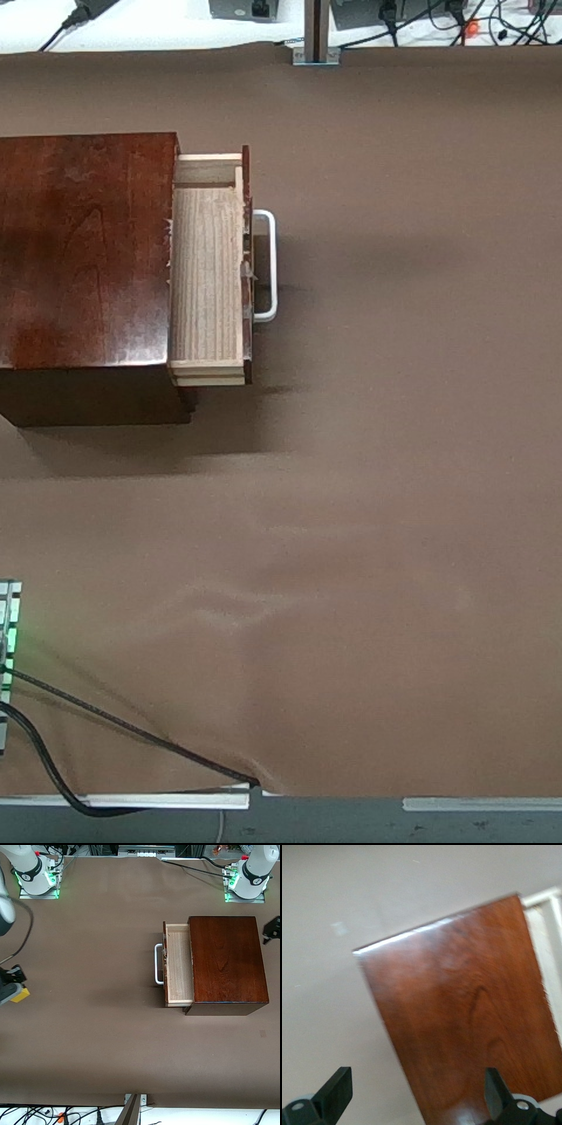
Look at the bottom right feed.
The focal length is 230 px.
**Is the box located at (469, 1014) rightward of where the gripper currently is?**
yes

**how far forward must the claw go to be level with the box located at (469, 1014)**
7.3 in

